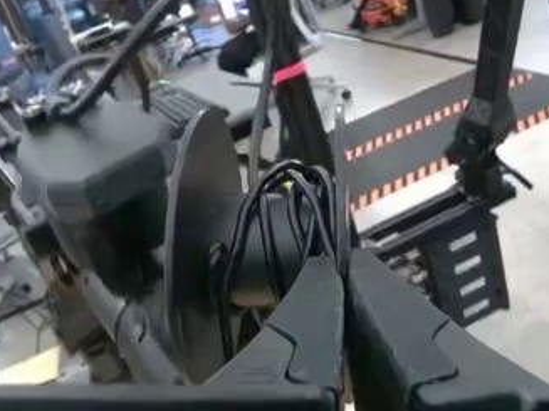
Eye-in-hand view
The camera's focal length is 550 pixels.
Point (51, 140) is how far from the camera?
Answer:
The camera is 0.250 m from point (51, 140).
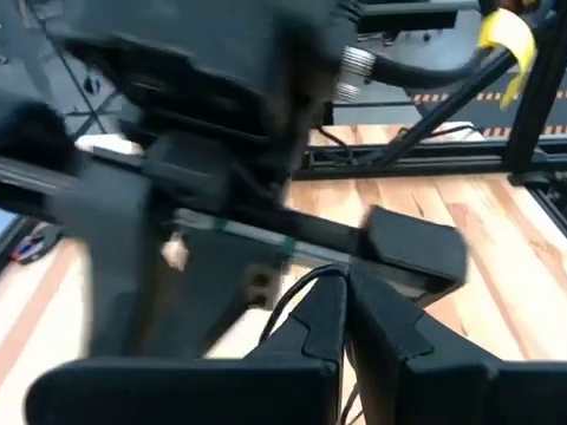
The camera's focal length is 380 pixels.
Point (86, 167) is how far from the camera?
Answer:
The camera is 0.124 m from point (86, 167).
